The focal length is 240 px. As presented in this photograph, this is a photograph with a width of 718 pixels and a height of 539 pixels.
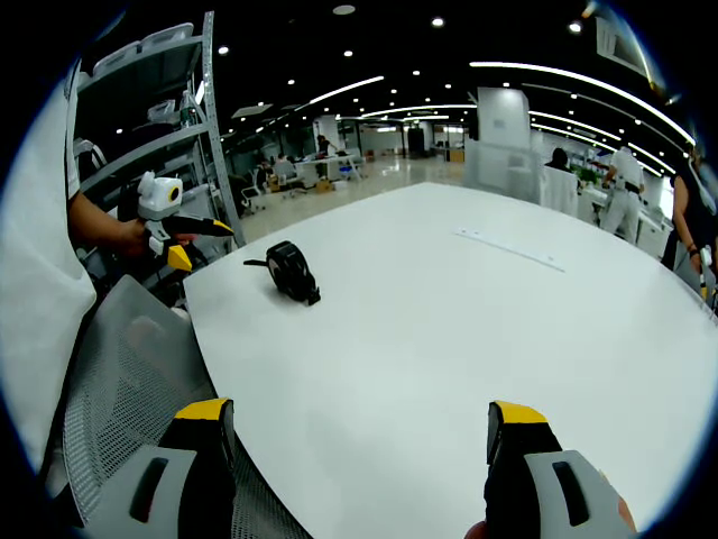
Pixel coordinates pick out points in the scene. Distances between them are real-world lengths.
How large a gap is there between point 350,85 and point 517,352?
5.89 meters

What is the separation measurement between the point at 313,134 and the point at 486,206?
6.11m

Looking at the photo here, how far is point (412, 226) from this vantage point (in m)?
0.56

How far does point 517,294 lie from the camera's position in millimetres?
312

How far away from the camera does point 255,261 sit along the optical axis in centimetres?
52.3

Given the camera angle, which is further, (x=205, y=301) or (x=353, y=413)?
(x=205, y=301)

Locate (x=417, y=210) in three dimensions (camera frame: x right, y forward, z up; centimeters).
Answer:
(16.3, 66.1, 21.8)

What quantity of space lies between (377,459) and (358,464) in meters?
0.02

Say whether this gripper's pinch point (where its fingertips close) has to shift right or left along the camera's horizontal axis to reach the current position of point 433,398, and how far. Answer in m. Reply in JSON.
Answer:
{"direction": "right", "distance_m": 0.066}

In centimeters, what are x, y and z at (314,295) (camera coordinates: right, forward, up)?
(-7.3, 35.9, -1.7)

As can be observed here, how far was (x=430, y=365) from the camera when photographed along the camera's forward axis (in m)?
0.24

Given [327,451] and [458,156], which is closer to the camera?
[327,451]

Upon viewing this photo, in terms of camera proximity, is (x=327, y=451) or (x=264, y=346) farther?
(x=264, y=346)

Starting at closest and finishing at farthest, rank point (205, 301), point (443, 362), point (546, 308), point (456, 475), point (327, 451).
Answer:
point (456, 475)
point (327, 451)
point (443, 362)
point (546, 308)
point (205, 301)

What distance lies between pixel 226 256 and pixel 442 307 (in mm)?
579

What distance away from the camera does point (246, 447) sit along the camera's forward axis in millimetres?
174

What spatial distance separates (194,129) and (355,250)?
0.95 metres

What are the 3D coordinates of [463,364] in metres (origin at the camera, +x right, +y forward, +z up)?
(0.111, 0.234, -0.087)

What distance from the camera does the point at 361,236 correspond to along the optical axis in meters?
0.54

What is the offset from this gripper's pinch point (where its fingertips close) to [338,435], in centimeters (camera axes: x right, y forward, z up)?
(-2.6, 6.2, -7.6)

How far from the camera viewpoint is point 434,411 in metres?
0.20

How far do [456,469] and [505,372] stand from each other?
12.1cm

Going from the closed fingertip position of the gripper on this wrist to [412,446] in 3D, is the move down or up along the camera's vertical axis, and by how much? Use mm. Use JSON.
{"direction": "down", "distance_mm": 79}

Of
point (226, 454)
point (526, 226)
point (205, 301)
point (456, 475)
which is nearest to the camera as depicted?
point (226, 454)

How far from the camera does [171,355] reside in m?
0.25

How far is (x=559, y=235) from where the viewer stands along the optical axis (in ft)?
1.54

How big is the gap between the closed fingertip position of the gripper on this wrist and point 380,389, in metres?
0.11
